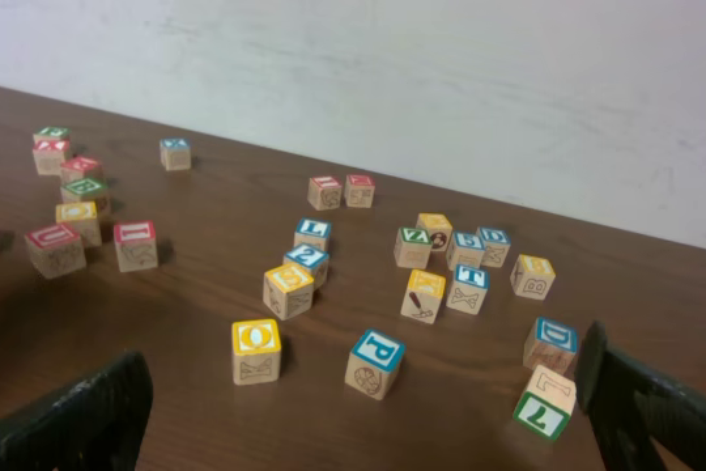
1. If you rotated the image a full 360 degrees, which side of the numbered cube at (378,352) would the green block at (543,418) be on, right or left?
Right
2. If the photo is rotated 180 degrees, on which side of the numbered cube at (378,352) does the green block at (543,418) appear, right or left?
Left
